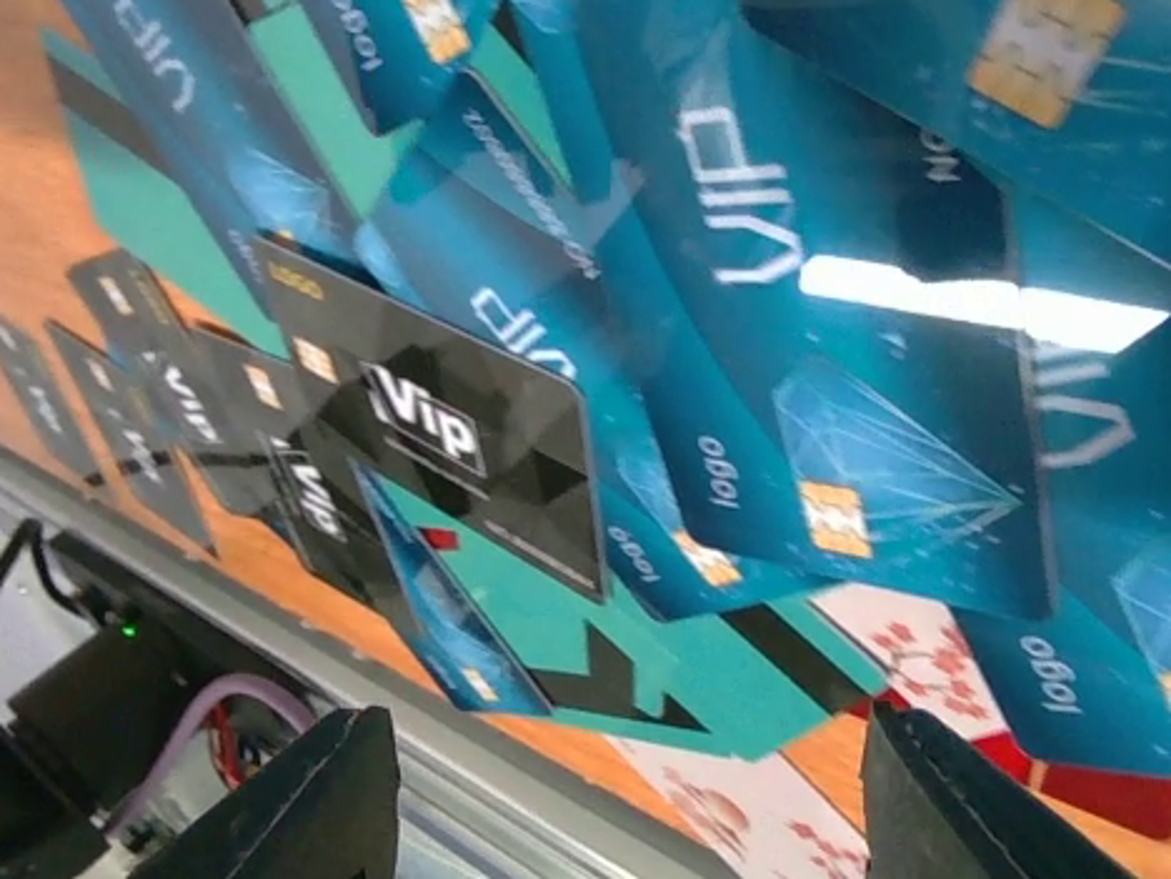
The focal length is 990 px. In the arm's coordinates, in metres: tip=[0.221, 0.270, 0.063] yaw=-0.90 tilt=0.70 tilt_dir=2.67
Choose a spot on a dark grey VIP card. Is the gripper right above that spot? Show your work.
Dark grey VIP card: pixel (449, 416)
Where the gripper would land: (852, 493)
Offset right in the picture ≈ -0.077 m
Offset up in the picture ≈ -0.032 m (as if seen from straight overhead; perspective puts the point's pixel above the landing spot)
Picture right, in the arm's axes = (cos(yaw), sin(yaw)) = (cos(-0.90), sin(-0.90)) = (0.622, -0.783)
Picture up, in the arm's axes = (-sin(yaw), cos(yaw)) = (0.783, 0.622)
Move = offset right × picture right + offset up × picture up = -0.077 × (0.622, -0.783) + (-0.032) × (0.783, 0.622) = (-0.073, 0.040) m
Goal = tip + move = (0.221, 0.270) + (-0.073, 0.040) = (0.148, 0.310) m
Length of the move = √((-0.073)² + 0.040²) = 0.083 m
Lined up (within 0.02 m)? 0.083 ≥ 0.02, so no
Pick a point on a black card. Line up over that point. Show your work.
Black card: pixel (116, 286)
Where the gripper would land: (852, 493)
Offset right in the picture ≈ -0.209 m
Offset up in the picture ≈ -0.059 m (as if seen from straight overhead; perspective puts the point's pixel above the landing spot)
Picture right, in the arm's axes = (cos(yaw), sin(yaw)) = (cos(-0.90), sin(-0.90)) = (0.622, -0.783)
Picture up, in the arm's axes = (-sin(yaw), cos(yaw)) = (0.783, 0.622)
Move = offset right × picture right + offset up × picture up = -0.209 × (0.622, -0.783) + (-0.059) × (0.783, 0.622) = (-0.176, 0.127) m
Goal = tip + move = (0.221, 0.270) + (-0.176, 0.127) = (0.045, 0.397) m
Length of the move = √((-0.176)² + 0.127²) = 0.217 m
Lined up before the move (within 0.02 m)? 0.217 ≥ 0.02, so no
